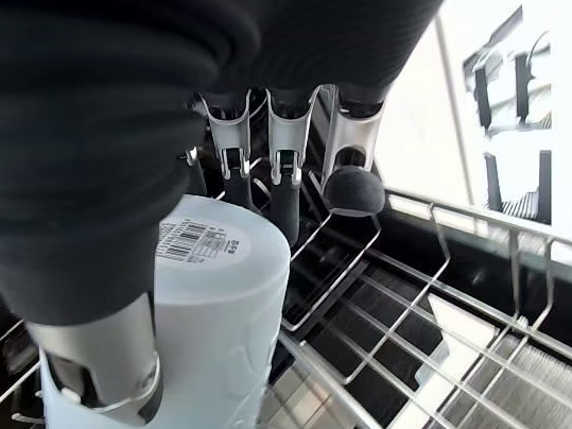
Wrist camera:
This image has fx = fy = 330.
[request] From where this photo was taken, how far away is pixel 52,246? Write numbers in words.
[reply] Five centimetres.
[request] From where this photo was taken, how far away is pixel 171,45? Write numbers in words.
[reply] Five centimetres.
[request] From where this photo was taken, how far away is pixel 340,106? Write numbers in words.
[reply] Thirteen centimetres.
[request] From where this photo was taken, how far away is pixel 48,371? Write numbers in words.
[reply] Seven centimetres.
